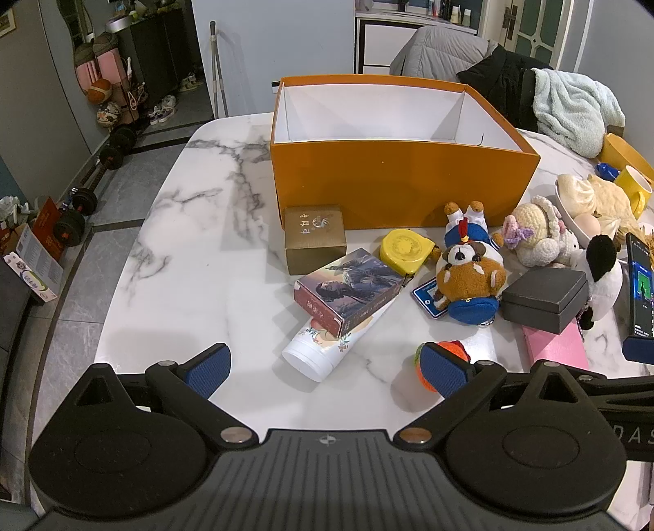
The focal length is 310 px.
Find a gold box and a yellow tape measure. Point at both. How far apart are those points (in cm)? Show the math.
Gold box: pixel (315, 239), depth ≈ 28.7 cm
Yellow tape measure: pixel (405, 249), depth ≈ 30.9 cm
Gap in the image plane ≈ 9.2 cm
Depth gap = 30.9 - 28.7 = 2.2 cm
Distance = sqrt(gap in the image plane^2 + depth gap^2) = sqrt(9.2^2 + 2.2^2) = 9.5 cm
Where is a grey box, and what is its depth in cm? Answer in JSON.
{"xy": [546, 296], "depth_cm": 22.5}
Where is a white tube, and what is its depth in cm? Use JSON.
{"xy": [327, 347], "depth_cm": 24.2}
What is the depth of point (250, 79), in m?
1.58
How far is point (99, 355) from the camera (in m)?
0.26
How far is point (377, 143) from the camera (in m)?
0.26
